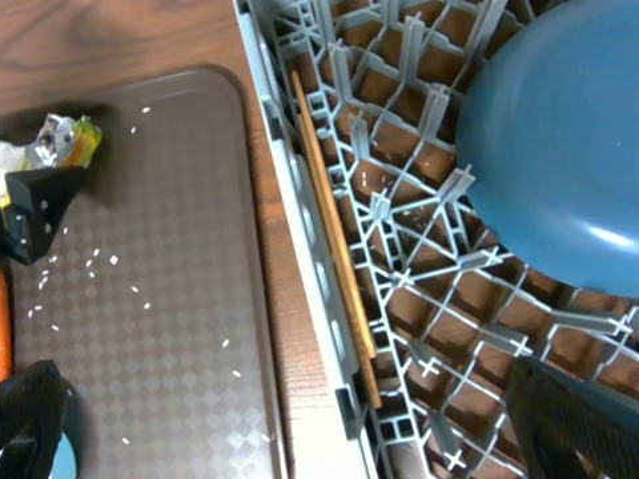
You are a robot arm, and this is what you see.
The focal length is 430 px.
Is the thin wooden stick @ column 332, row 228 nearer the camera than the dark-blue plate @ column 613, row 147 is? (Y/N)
N
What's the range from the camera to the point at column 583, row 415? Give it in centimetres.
7.3
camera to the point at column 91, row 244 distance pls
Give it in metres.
0.391
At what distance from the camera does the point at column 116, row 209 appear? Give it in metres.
0.392
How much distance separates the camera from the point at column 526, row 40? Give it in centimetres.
27.7
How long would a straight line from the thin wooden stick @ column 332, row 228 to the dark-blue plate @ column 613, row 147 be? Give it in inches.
7.2
